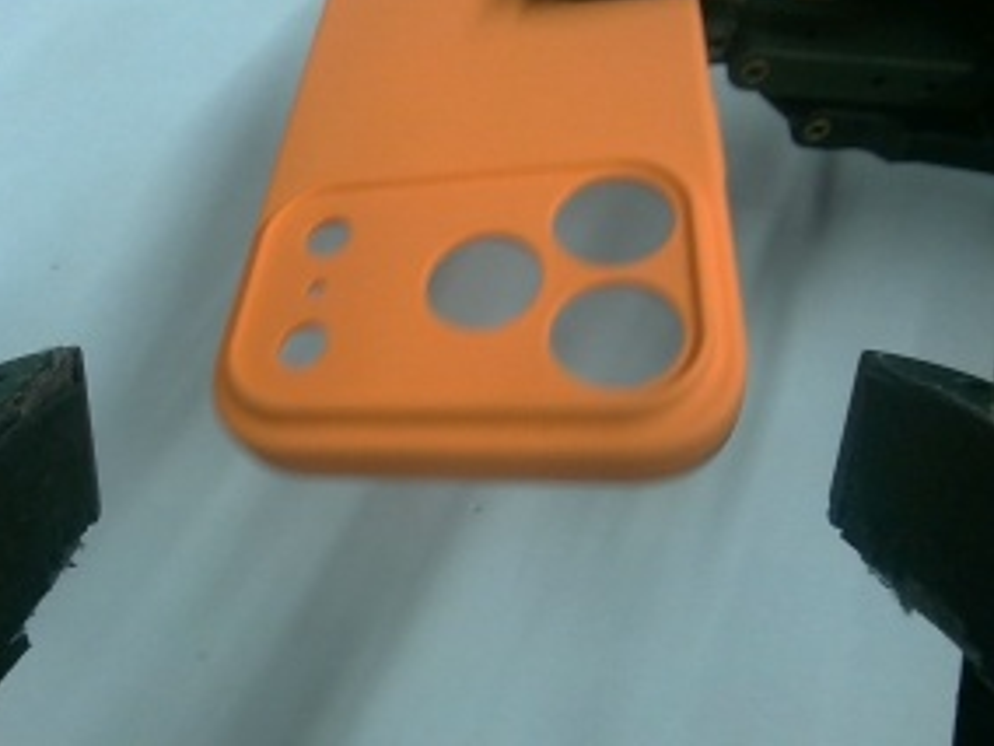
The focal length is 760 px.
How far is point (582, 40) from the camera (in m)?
0.131
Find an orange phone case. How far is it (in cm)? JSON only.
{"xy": [502, 103], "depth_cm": 12.6}
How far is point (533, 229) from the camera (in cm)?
11.0
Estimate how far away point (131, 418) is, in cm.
18.7
